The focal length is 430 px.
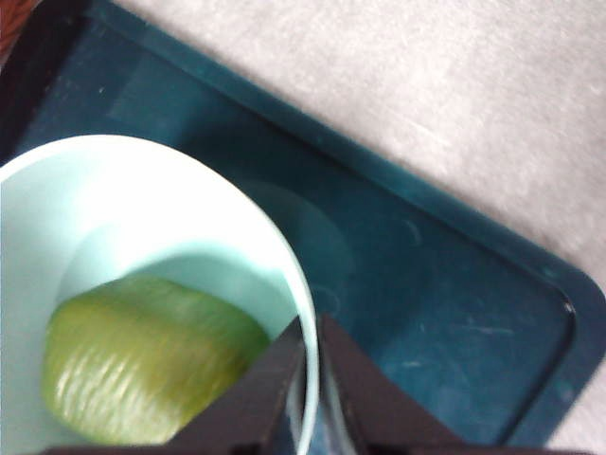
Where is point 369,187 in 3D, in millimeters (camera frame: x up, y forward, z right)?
(15, 167, 23)

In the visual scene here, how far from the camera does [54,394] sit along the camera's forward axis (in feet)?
0.43

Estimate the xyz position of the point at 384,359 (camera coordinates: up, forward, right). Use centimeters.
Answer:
(-5.2, 16.7, 2.9)

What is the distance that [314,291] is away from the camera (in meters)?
0.17

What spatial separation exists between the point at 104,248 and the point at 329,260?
0.273ft

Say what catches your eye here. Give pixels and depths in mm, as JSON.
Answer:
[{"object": "avocado", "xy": [143, 355], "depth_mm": 128}]

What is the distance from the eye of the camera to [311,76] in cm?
17.4

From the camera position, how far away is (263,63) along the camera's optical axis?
177 millimetres

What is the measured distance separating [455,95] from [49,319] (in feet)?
0.55

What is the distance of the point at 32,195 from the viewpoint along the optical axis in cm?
13.2

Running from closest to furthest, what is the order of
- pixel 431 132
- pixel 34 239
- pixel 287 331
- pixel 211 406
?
1. pixel 211 406
2. pixel 287 331
3. pixel 34 239
4. pixel 431 132

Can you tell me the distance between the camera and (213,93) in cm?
17.7

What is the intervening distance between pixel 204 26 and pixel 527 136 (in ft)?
0.45

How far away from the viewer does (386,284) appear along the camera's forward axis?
167 millimetres

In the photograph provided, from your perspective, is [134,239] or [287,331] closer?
[287,331]

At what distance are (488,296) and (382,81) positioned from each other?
0.09 m

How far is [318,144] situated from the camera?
0.17 metres

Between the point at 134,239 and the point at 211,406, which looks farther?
the point at 134,239
